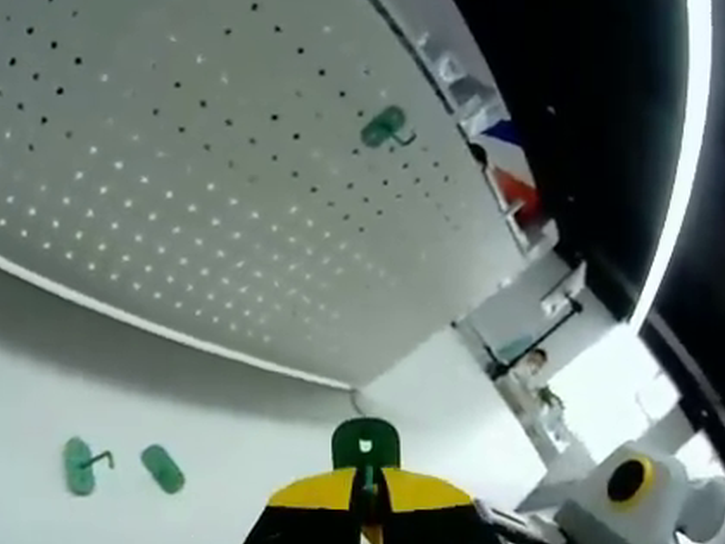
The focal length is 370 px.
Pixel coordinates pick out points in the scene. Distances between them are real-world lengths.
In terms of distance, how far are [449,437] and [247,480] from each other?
25.75 inches

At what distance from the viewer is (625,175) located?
266.1cm

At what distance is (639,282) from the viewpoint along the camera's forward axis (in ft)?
12.073

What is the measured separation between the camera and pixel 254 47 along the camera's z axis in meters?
0.220

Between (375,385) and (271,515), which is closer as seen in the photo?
(271,515)

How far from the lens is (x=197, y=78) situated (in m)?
0.219

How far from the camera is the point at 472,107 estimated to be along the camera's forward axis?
2619mm

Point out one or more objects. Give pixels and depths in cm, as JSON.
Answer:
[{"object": "white pegboard", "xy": [185, 133], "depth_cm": 24.3}, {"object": "green hook", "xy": [363, 442], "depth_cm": 11.5}]

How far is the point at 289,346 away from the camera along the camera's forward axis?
0.473m

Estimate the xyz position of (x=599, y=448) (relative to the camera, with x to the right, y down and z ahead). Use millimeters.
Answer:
(3215, 2310, 3764)

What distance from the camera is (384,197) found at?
1.198 feet

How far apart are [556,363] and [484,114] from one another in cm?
370.2

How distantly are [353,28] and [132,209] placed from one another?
0.229 m

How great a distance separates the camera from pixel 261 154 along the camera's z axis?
28.4cm

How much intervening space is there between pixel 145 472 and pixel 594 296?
5.913m

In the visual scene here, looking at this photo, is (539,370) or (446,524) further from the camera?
(539,370)

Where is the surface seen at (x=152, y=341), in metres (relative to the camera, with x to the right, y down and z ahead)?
(-0.227, 0.071, 0.345)

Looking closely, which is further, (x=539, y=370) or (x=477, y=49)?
(x=539, y=370)
